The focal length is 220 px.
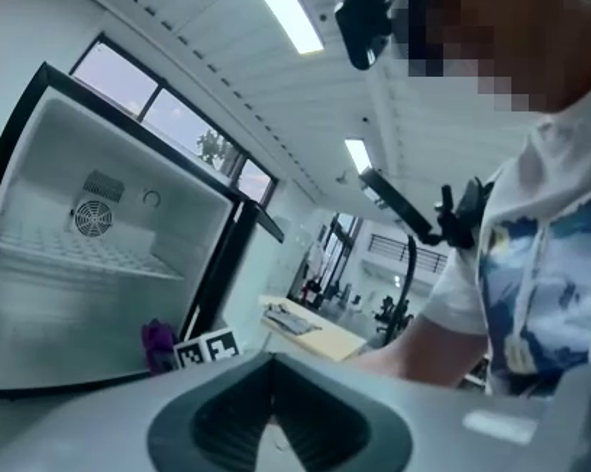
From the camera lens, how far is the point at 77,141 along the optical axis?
25.4cm

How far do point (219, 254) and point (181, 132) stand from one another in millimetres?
2585

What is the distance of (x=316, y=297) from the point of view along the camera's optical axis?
4.41 m

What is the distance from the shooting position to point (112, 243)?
1.195 feet

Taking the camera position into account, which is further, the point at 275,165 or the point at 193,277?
the point at 275,165

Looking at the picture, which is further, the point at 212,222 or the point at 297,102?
the point at 297,102

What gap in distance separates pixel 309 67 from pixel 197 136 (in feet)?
5.21

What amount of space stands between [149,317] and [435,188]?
3.12m

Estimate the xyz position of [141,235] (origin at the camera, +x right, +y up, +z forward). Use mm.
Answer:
(-346, 6, 421)

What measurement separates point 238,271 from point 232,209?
0.410 feet

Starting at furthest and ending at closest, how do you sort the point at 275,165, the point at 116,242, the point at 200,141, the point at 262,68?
the point at 275,165, the point at 200,141, the point at 262,68, the point at 116,242

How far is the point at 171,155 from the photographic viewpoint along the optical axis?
256 millimetres

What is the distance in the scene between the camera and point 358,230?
186.82 inches

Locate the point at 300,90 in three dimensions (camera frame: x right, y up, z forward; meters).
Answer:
(0.082, 1.457, 1.998)

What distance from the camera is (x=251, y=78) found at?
2.01 metres

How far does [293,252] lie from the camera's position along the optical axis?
372.2cm

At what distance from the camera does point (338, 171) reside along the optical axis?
11.011 ft
